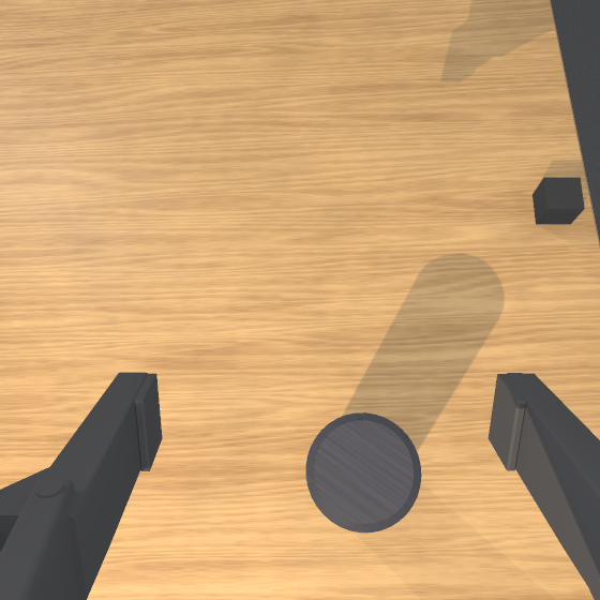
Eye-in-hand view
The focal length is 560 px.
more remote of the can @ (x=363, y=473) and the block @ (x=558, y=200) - the block
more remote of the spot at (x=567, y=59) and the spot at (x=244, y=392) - the spot at (x=567, y=59)
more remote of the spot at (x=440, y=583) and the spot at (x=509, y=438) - the spot at (x=440, y=583)
